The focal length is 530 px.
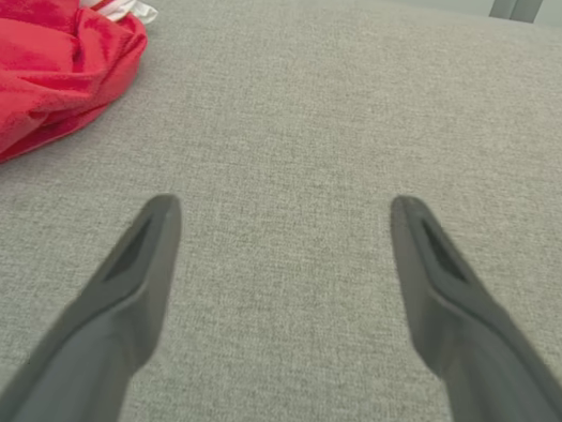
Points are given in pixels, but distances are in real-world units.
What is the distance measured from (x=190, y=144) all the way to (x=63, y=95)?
6.1 centimetres

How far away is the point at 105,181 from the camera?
0.750 ft

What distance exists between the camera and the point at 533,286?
0.712 feet

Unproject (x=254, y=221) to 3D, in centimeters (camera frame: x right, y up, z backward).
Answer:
(-1.1, -0.4, -22.3)

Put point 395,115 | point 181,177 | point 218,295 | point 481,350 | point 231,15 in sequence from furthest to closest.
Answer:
point 231,15 → point 395,115 → point 181,177 → point 218,295 → point 481,350

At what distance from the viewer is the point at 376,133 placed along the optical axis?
0.900 feet

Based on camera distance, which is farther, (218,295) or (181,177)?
(181,177)

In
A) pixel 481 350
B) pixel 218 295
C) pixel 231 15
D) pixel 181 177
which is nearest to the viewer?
pixel 481 350

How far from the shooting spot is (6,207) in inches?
8.35

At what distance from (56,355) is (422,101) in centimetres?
27.1

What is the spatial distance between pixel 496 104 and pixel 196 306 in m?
0.22

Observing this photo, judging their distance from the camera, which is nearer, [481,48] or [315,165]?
[315,165]

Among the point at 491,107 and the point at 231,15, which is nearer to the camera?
the point at 491,107

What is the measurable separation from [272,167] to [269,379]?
0.10 meters

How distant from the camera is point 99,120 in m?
0.26

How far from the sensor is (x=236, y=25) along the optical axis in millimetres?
351

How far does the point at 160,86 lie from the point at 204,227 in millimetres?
106

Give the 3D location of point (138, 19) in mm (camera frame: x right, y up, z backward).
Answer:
(-81, 109, -292)

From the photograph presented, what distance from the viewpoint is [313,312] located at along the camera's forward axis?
7.78 inches

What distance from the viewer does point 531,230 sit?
238mm

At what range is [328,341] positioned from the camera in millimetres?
191

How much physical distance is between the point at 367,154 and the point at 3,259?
0.554 ft

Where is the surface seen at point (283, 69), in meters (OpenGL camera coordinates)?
(0.001, 0.085, -0.312)
